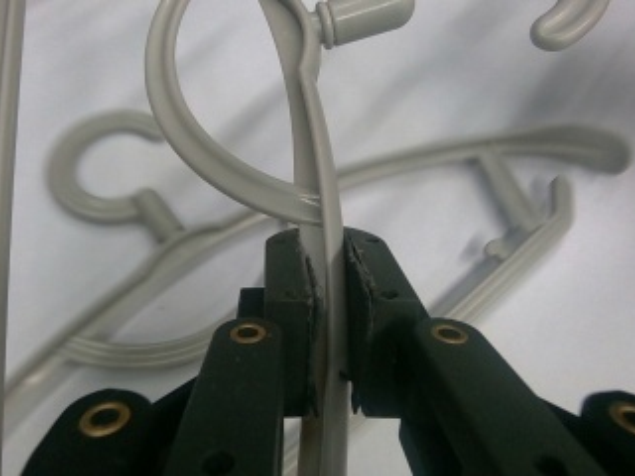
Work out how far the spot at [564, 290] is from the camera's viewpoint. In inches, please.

8.5in.

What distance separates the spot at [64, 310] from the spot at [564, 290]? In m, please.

0.232m.

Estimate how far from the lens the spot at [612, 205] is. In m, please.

0.242m.

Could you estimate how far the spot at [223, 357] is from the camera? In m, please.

0.064m.

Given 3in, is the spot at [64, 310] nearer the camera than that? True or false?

False.

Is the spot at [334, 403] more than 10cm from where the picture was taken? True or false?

False.

